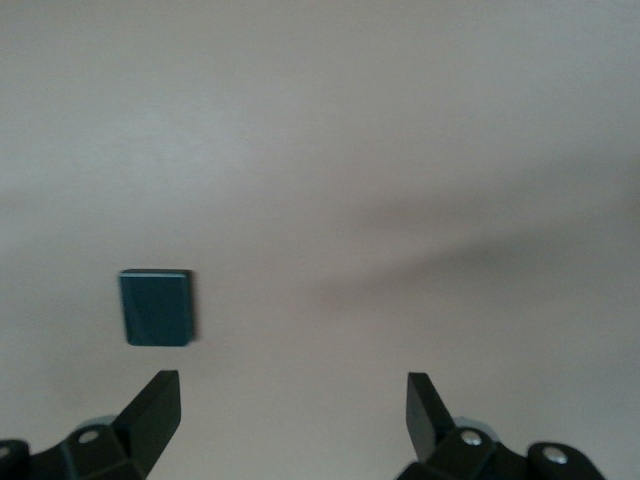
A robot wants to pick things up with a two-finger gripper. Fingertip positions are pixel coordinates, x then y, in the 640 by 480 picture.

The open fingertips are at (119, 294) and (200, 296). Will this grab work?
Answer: Yes

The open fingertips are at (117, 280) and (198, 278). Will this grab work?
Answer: Yes

